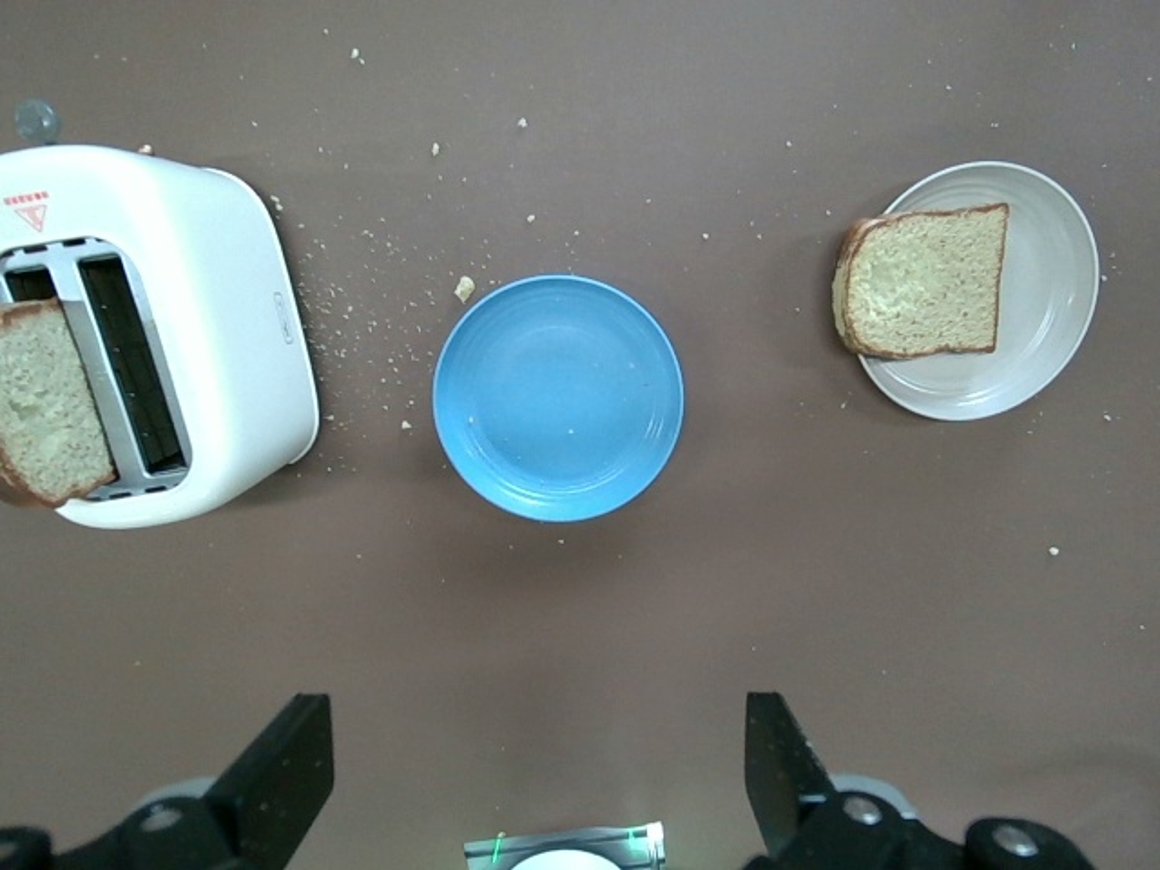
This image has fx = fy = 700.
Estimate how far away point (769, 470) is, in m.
0.60
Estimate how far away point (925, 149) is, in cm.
53.9
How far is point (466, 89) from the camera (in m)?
0.52
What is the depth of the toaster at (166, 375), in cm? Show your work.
Physical size ≈ 21.3 cm
Edge pixels: (108, 147), (202, 512)
Size in pixels = √((202 − 108)² + (512 − 147)²) = 377 px
Distance = focal length × physical size / size in pixels = 700 × 21.3 / 377 = 39.5 cm
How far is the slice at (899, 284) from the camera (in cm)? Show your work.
Physical size ≈ 13.4 cm
Edge pixels: (832, 289), (999, 277)
Size in pixels = √((999 − 832)² + (289 − 277)²) = 167 px
Distance = focal length × physical size / size in pixels = 700 × 13.4 / 167 = 56.2 cm
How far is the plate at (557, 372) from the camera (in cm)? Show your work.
Physical size ≈ 19.7 cm
Edge pixels: (434, 398), (682, 398)
Size in pixels = 682 − 434 = 248 px
Distance = focal length × physical size / size in pixels = 700 × 19.7 / 248 = 55.6 cm
